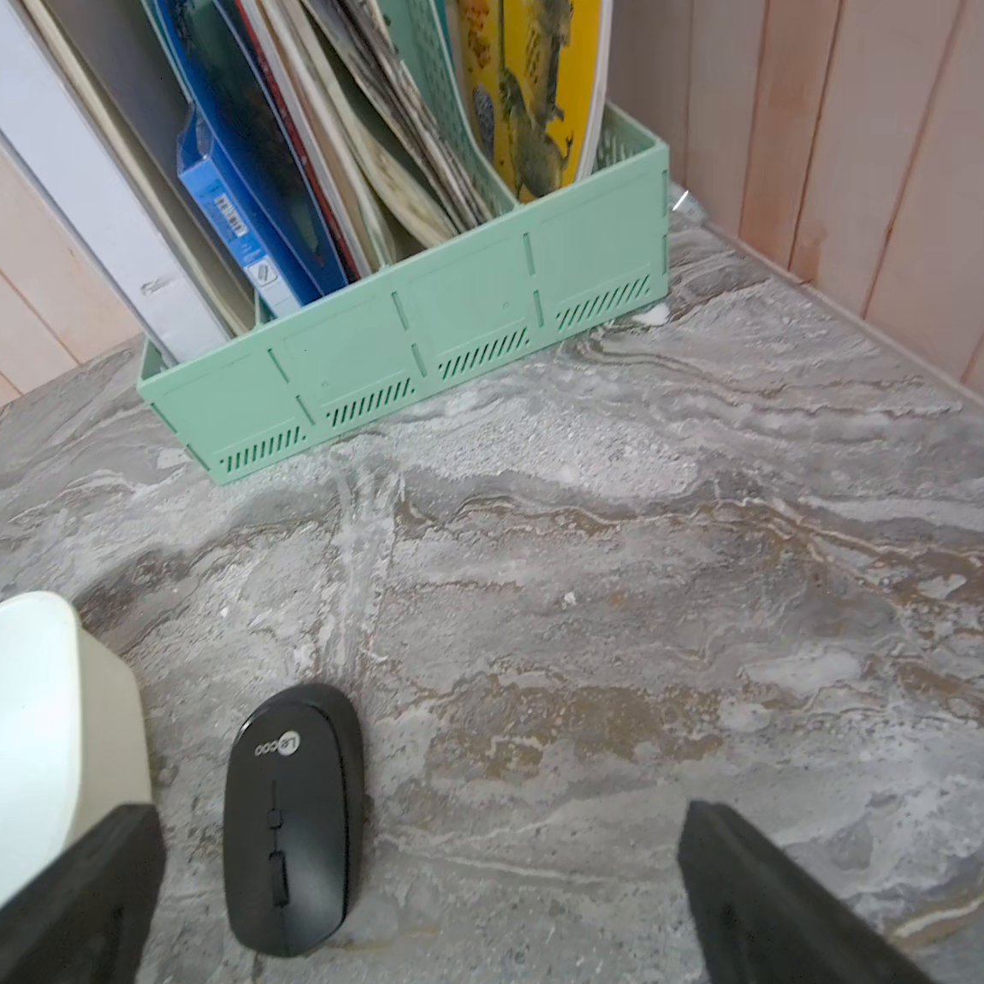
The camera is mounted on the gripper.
For the fingertips to be even with the black mouse, the arm must advance 9.3 centimeters.
The black mouse lies to the gripper's left.
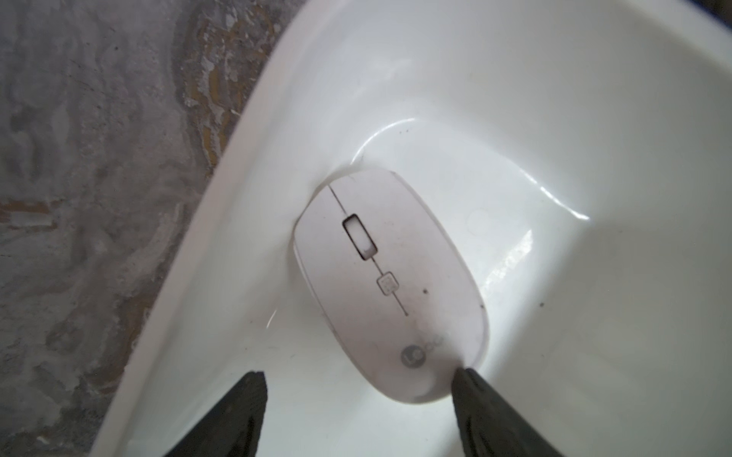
For the fingertips to be even with the white mouse seen at (x=389, y=285), the arm must advance 1.3 centimeters.
The white mouse seen at (x=389, y=285) lies to the gripper's right.
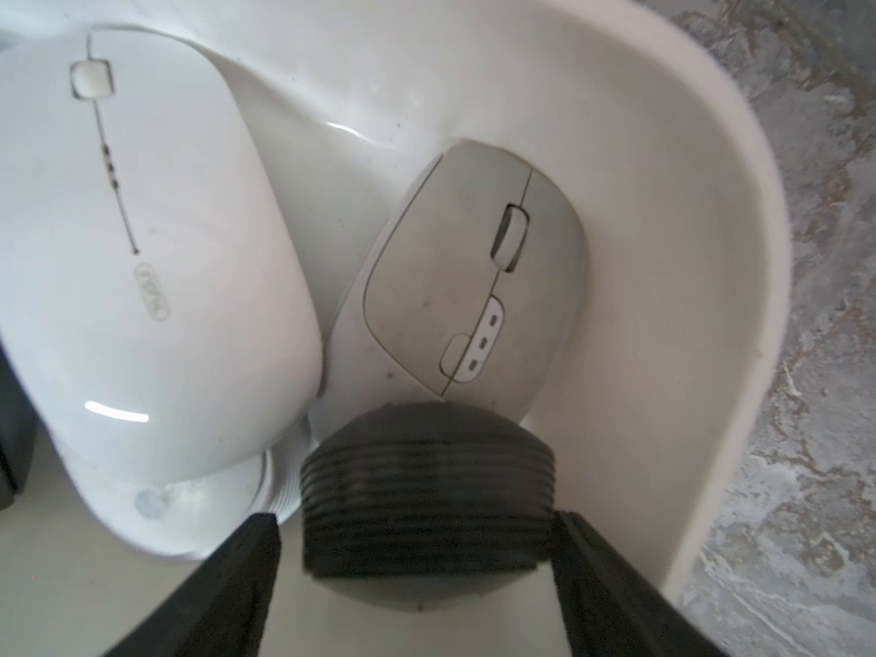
For the fingertips to be even with the pale grey mouse seen at (x=470, y=280), the arm must advance 2.6 centimeters.
The white mouse seen at (x=138, y=280) lies to the gripper's left.
